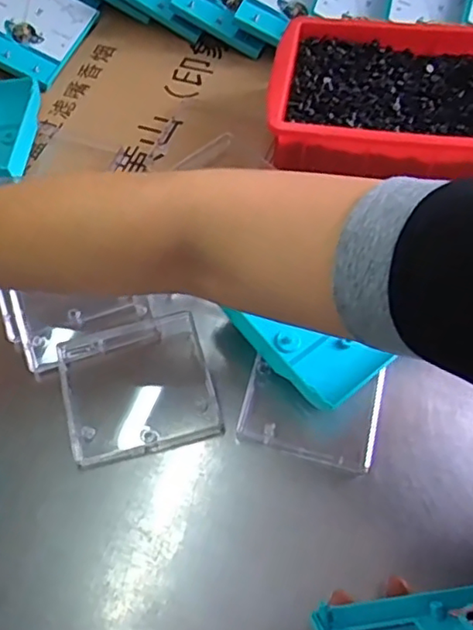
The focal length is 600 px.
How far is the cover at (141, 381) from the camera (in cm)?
41.5
